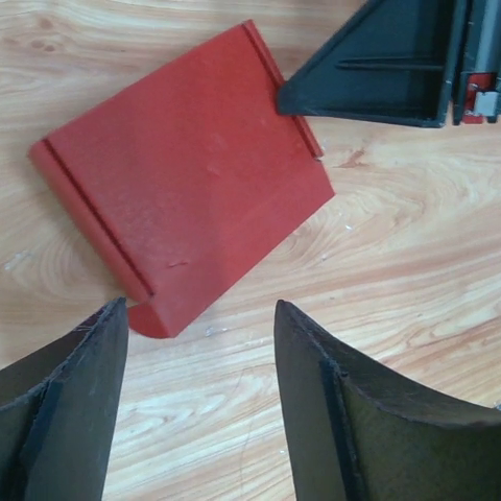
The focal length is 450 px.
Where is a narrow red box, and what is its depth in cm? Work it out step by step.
Location: (185, 172)
Endpoints: (136, 82), (248, 269)
Apparent span = √((248 - 136)² + (269 - 82)²) = 218 px
Real span ≈ 10.1 cm
Depth = focal length · real span / apparent span = 450 · 10.1 / 218 = 20.8 cm
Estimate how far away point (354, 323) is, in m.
0.288
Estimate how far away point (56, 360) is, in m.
0.091
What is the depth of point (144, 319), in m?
0.208
